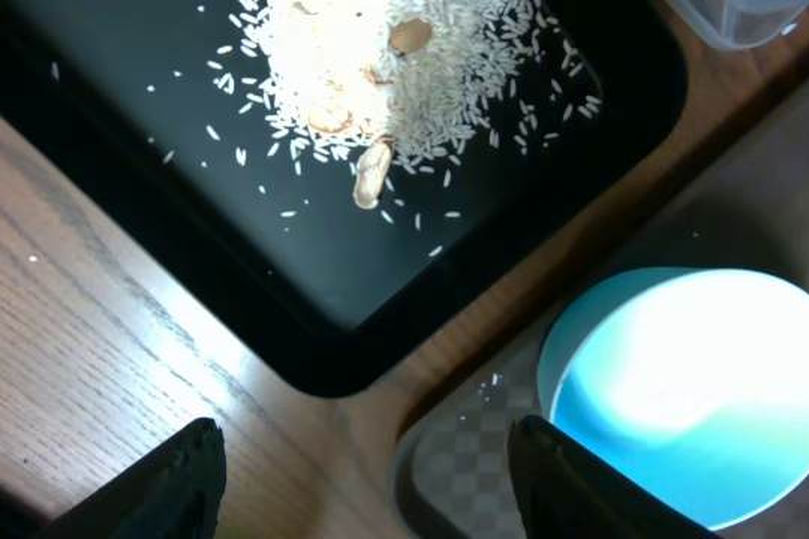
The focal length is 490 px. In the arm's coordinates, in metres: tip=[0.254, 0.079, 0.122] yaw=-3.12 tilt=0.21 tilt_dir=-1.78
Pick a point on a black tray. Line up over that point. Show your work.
Black tray: at (327, 291)
Going straight down, the gripper lands at: (347, 273)
Gap right in the image ~ -0.009 m
Gap up in the image ~ -0.009 m
Image right, in the arm's axes = (cos(yaw), sin(yaw)) = (cos(-3.12), sin(-3.12)) = (-1.000, -0.022)
Image up, in the arm's axes = (-sin(yaw), cos(yaw)) = (0.022, -1.000)
Move = gap right * image right + gap up * image up = -0.009 * (-1.000, -0.022) + (-0.009) * (0.022, -1.000) = (0.009, 0.009) m
New position = tip + move = (0.254, 0.079) + (0.009, 0.009) = (0.263, 0.088) m
Length of the move = sqrt(0.009**2 + 0.009**2) = 0.013 m
Already lined up (within 0.02 m)? 0.013 < 0.02, so yes
